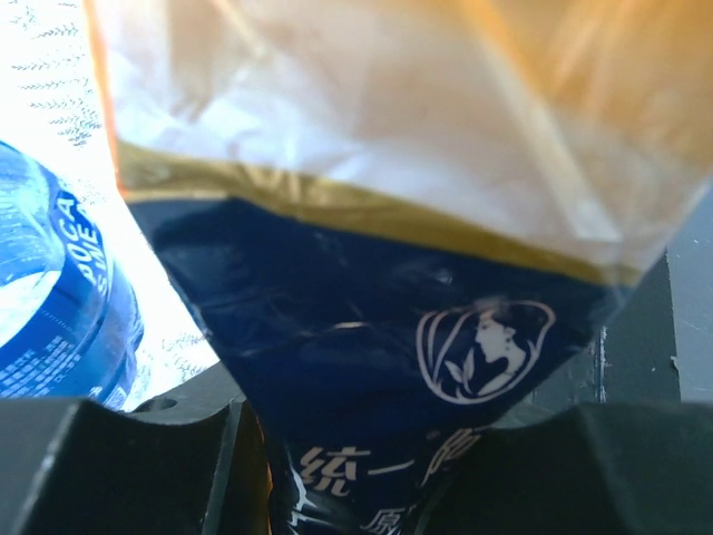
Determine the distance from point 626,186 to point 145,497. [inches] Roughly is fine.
roughly 2 inches
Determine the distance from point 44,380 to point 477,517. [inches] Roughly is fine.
roughly 4 inches
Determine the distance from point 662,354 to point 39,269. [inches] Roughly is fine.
roughly 14 inches
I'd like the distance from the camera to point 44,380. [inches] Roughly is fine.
Somewhere near 4 inches.
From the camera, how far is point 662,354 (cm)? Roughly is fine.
I'd estimate 29 centimeters.
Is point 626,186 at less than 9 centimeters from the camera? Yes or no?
yes
